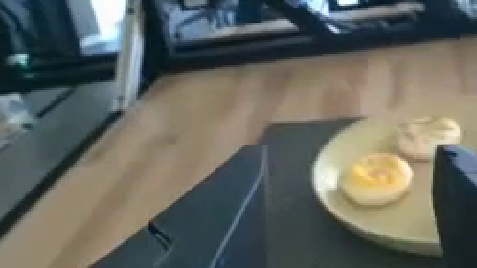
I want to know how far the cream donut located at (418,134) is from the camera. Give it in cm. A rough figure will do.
48cm
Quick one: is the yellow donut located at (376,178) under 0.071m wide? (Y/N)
Y
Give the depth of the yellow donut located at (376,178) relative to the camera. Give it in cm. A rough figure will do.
44cm
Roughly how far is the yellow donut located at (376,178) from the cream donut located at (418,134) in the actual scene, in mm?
64mm
